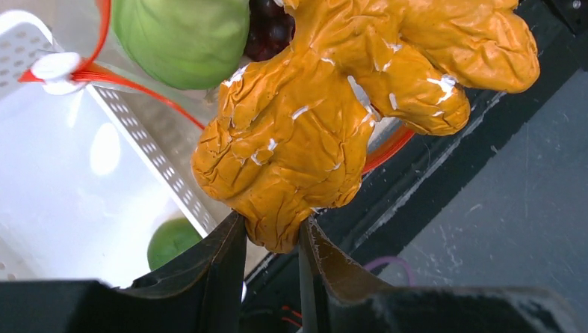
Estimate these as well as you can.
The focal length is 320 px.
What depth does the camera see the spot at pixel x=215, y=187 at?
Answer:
Approximately 4.9 inches.
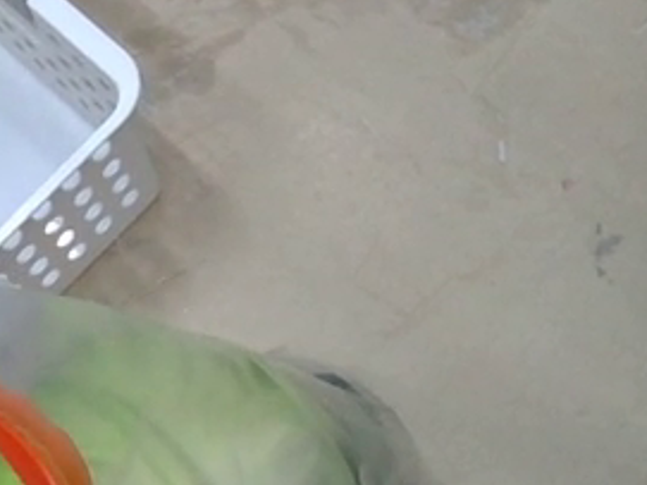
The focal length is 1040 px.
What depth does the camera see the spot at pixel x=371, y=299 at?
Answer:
Approximately 16.3 inches.
